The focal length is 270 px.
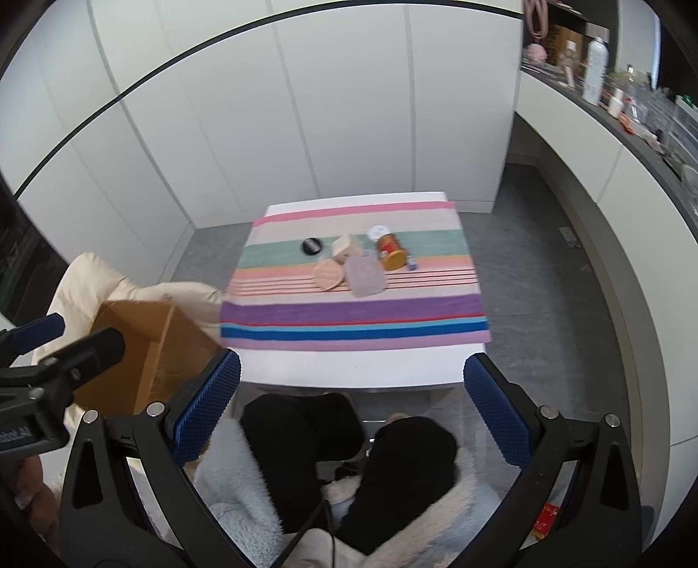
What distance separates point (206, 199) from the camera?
134.9cm

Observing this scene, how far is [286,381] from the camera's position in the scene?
488 mm

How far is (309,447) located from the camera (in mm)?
377

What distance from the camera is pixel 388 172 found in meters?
1.16

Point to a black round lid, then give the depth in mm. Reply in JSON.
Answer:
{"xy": [311, 247], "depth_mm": 658}

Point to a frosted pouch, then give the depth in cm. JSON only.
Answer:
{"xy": [365, 275], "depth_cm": 57.1}

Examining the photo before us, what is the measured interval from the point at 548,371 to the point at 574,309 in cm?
34.5

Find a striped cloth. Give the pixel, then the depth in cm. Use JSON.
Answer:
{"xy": [354, 315], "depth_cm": 55.3}

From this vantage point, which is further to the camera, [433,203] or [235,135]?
[235,135]

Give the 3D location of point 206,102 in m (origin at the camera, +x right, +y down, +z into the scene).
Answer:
(-0.626, -0.751, 0.866)

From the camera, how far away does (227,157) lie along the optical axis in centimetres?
111.7

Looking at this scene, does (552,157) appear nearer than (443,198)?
No

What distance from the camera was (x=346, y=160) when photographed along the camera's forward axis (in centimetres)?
112.6

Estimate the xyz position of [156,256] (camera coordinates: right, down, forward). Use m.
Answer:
(-1.076, -0.104, 1.210)

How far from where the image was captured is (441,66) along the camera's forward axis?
720mm

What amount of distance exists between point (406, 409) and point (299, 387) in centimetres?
50.5

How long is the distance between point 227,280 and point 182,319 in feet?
2.87

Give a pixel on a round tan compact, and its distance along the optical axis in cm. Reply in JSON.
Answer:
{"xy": [330, 275], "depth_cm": 59.9}

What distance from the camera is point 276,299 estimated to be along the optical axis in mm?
601

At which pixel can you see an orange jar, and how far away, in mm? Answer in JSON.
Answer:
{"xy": [391, 254], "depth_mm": 571}

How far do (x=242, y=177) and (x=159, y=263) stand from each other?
68.0 cm

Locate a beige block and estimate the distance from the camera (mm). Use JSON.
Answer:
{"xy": [346, 248], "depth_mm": 583}
